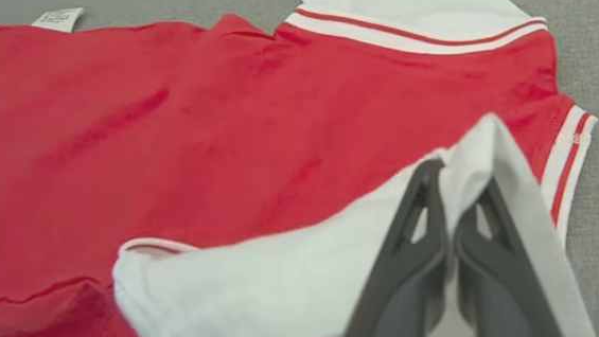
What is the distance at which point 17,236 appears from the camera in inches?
11.44

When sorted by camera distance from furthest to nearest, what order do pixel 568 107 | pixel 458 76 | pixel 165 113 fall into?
1. pixel 165 113
2. pixel 458 76
3. pixel 568 107

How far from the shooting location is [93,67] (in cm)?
36.5

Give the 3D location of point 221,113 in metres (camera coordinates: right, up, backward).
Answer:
(-0.041, 0.030, -0.301)

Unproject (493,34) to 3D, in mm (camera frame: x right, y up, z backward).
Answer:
(109, 76, -279)

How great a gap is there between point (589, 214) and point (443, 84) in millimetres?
104

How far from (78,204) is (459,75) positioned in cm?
20.5

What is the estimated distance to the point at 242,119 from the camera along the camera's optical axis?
296 mm

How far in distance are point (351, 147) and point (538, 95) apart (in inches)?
3.99

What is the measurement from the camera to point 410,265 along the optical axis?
76 mm

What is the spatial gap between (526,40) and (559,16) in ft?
0.18

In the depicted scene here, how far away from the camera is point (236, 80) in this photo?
1.020 feet

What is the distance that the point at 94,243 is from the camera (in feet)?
0.90

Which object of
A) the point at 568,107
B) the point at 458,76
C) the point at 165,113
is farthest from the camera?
the point at 165,113

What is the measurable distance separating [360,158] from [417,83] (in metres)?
0.06

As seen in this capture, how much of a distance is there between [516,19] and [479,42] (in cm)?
2.9

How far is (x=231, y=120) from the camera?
0.975 feet

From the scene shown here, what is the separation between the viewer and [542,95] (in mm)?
252

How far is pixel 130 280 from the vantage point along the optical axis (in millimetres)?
161

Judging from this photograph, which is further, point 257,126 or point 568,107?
point 257,126

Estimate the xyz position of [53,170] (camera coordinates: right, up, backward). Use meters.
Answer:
(-0.127, 0.000, -0.315)

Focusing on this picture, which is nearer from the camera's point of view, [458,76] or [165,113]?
[458,76]
